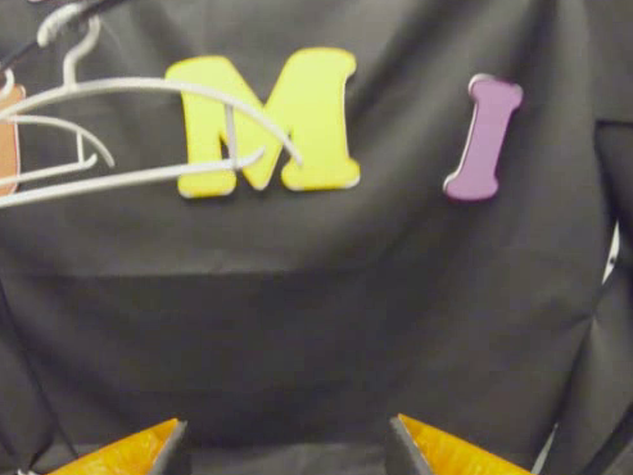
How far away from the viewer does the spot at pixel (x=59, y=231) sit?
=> 73.9 cm or so.
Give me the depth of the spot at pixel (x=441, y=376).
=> It's 99.8 cm away.
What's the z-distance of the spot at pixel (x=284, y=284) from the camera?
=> 85.3 cm or so.
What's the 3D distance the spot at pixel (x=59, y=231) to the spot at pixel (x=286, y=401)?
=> I'd say 71.7 cm.
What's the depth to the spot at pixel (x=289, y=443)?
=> About 105.3 cm from the camera.
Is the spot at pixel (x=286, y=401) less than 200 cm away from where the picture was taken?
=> Yes.
